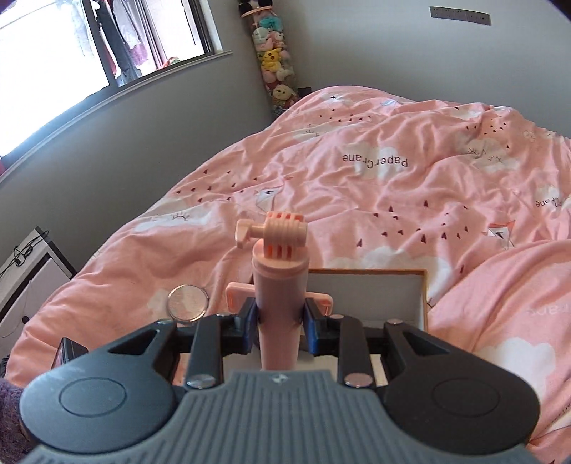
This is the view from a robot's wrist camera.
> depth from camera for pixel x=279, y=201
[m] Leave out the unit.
0.61
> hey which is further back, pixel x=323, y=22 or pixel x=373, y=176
pixel x=323, y=22
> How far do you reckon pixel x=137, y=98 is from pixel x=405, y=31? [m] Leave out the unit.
1.86
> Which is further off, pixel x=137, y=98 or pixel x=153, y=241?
pixel x=137, y=98
